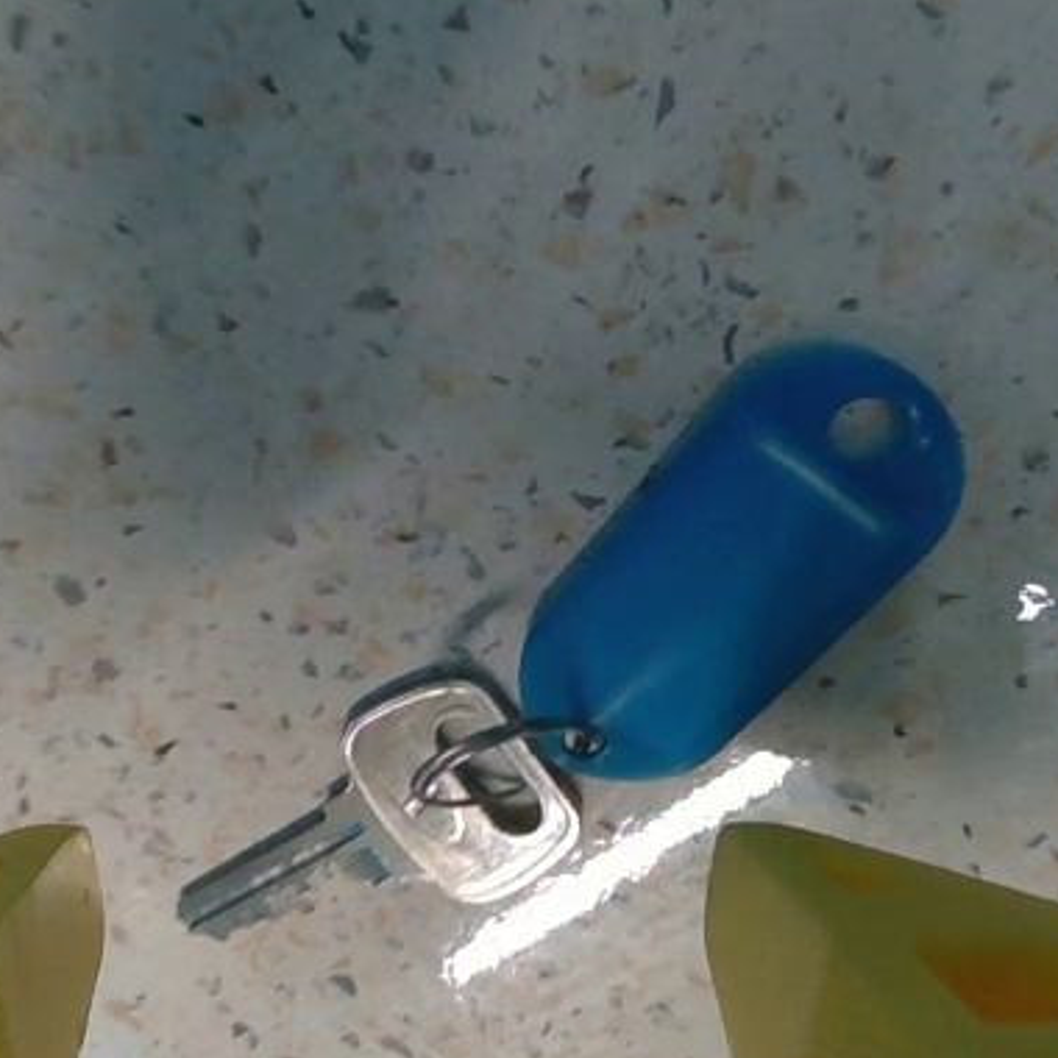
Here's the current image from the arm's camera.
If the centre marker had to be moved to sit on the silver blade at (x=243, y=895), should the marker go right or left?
left
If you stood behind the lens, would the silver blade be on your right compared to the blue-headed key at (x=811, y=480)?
no
